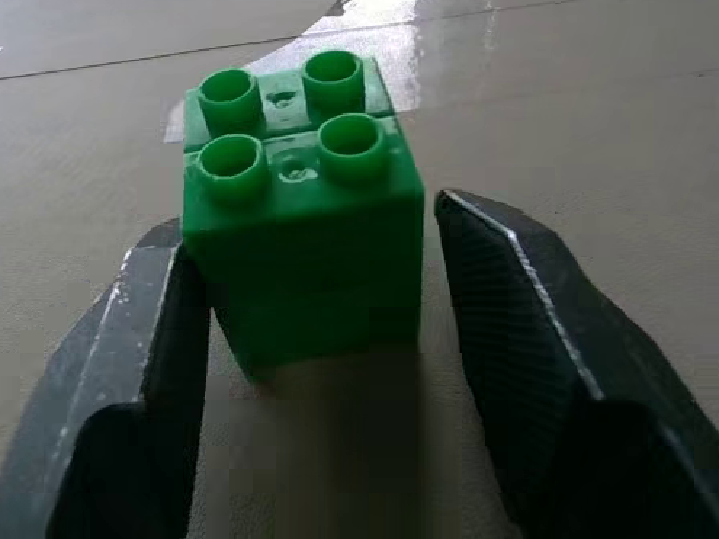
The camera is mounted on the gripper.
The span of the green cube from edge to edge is 1.2 in.
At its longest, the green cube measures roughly 1.9 in.
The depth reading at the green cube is 2.9 in.
